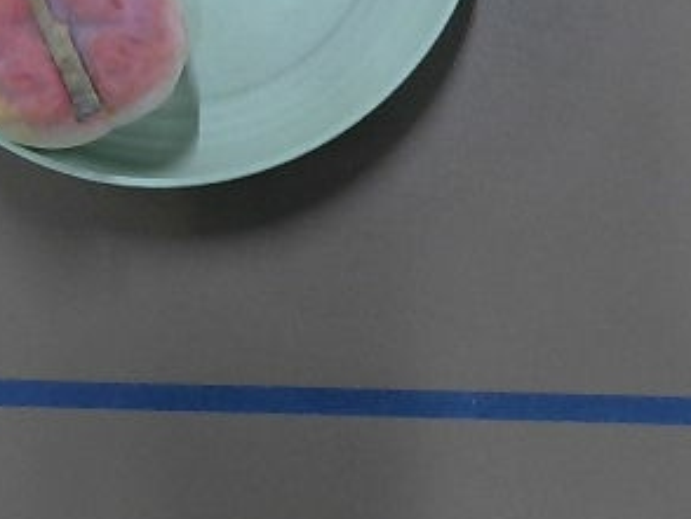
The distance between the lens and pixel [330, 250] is 40.4 cm.
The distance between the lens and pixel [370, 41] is 39.8 cm.
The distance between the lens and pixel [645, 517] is 38.4 cm.
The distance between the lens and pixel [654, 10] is 40.4 cm.
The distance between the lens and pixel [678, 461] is 38.5 cm.
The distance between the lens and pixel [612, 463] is 38.7 cm.
